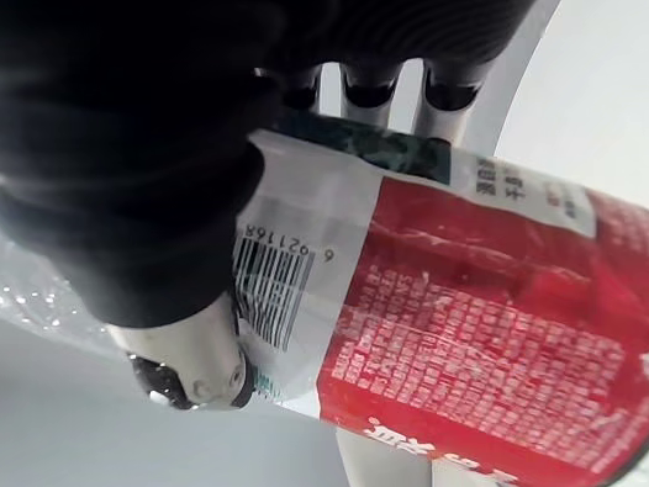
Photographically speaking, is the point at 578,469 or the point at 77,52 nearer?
the point at 77,52

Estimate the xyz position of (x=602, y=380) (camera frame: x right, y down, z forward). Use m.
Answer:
(0.056, 0.028, 0.078)

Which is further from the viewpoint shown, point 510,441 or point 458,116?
point 458,116

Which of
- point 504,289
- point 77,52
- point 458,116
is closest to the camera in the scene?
point 77,52

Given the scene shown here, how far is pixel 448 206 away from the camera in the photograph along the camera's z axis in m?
0.084

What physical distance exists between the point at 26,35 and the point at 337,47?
4.3 centimetres

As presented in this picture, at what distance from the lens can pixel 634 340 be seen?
0.079 m

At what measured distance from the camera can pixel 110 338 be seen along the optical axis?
0.289ft

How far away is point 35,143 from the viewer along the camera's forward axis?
0.042 m

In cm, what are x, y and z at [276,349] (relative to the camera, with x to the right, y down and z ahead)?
(-1.1, 2.4, 8.3)

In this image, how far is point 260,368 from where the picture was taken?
0.286 feet

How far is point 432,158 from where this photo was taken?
0.306 ft

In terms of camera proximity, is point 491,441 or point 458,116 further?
point 458,116

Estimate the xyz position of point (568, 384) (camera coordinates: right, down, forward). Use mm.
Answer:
(49, 29, 78)

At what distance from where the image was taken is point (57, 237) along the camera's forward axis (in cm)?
4.8

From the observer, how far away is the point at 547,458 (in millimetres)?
81

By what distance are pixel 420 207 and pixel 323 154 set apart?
0.026 metres

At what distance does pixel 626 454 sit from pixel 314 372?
6.7 centimetres

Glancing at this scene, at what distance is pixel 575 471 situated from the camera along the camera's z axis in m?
0.081

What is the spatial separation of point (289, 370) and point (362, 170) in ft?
0.163

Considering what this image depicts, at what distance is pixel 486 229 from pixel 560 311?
22mm

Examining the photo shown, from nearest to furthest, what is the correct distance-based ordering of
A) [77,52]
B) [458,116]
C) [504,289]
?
[77,52]
[504,289]
[458,116]
